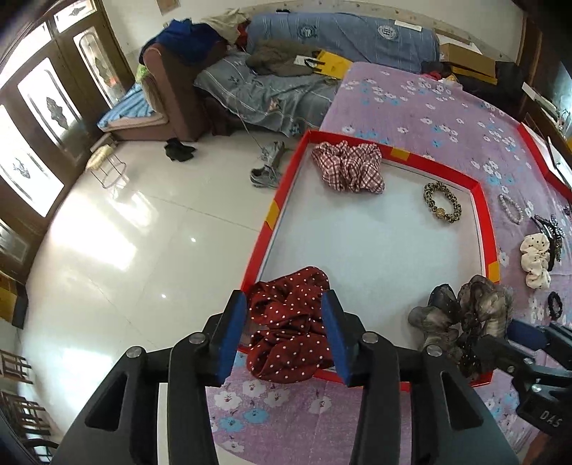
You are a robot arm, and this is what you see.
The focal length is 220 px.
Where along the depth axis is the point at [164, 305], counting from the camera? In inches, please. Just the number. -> 40.6
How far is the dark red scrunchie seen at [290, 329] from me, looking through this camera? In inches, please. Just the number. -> 5.6
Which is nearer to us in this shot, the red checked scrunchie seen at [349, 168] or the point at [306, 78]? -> red checked scrunchie seen at [349, 168]
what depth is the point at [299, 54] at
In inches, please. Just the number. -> 44.8
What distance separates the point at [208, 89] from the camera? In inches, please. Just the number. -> 46.9
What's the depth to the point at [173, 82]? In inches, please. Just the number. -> 42.0
